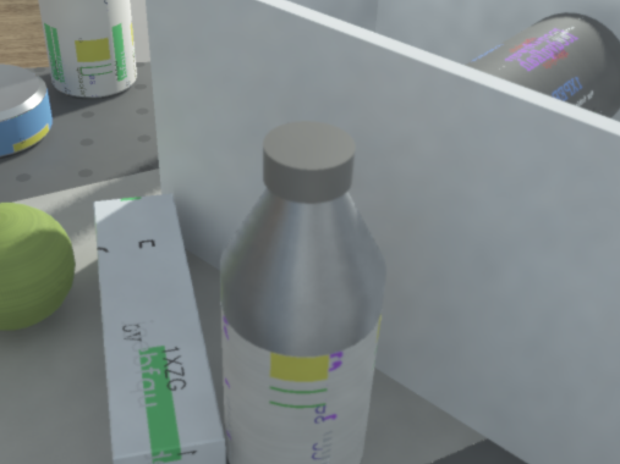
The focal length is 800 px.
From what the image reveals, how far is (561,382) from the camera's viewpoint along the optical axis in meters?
0.33

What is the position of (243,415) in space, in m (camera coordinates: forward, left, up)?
(0.308, 0.025, -0.070)

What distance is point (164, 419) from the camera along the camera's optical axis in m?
0.33

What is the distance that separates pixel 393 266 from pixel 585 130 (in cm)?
11.9

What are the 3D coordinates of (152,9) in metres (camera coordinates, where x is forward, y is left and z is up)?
(0.396, 0.078, 0.110)

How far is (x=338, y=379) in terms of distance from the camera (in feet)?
0.95

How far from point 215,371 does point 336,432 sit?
110mm

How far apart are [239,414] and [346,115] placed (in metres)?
0.13

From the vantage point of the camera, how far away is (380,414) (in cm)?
38.5

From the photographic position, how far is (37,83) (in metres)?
0.56

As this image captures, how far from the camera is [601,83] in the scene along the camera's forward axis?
395 mm

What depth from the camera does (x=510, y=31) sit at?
1.604 feet

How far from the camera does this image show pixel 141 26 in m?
2.44

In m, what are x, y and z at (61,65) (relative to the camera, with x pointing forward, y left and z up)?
(0.600, 0.186, 0.125)

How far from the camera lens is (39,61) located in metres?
2.62
